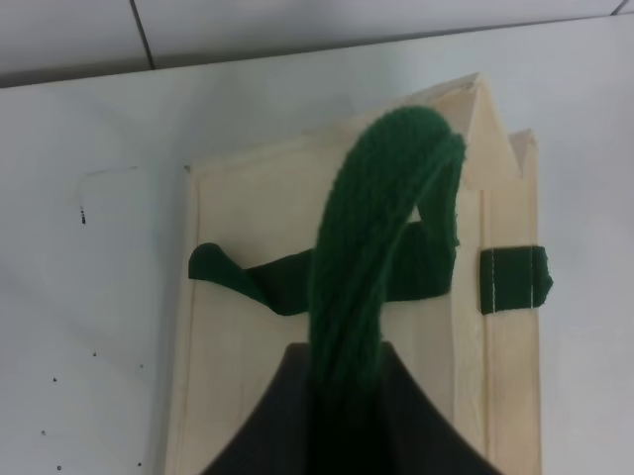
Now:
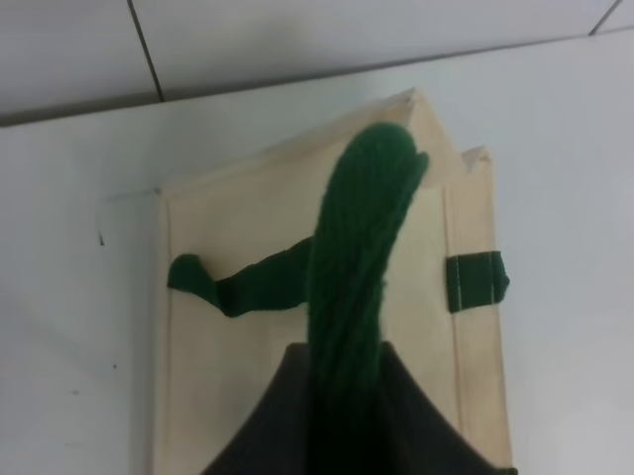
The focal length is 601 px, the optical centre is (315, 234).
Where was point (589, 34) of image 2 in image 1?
[611, 14]
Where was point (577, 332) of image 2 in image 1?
[584, 333]
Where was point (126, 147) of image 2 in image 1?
[113, 119]
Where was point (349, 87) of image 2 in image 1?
[354, 63]
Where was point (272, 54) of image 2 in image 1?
[274, 24]
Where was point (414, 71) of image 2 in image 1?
[425, 48]
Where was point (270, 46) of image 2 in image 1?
[272, 14]
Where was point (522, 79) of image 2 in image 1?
[539, 61]
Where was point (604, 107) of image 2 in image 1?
[624, 95]
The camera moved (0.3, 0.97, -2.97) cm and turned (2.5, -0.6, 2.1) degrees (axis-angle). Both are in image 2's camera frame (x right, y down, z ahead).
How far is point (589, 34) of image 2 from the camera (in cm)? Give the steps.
In image 1: (611, 14)
Lens distortion: small
Without the rotation = (611, 14) rotated by (-2.5, 0.6, -2.1) degrees = (607, 32)
Disparity in x = 607 − 589 = 18 px
Pixels from centre = 607 − 315 = 292 px
Depth = (focal length × move right − pixels from centre × move ahead) / disparity = (601 × 0.3 − 292 × (-2.97)) / 18 = (180.3 − (-867.24)) / 18 = 1047.54 / 18 = 58.2 cm
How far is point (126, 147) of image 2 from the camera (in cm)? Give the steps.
In image 1: (113, 119)
Lens distortion: small
Without the rotation = (113, 119) rotated by (-2.5, 0.6, -2.1) degrees = (118, 154)
Disparity in x = 118 − 126 = -8 px, too small to triangulate
Estimated depth ≈ 50.8 cm
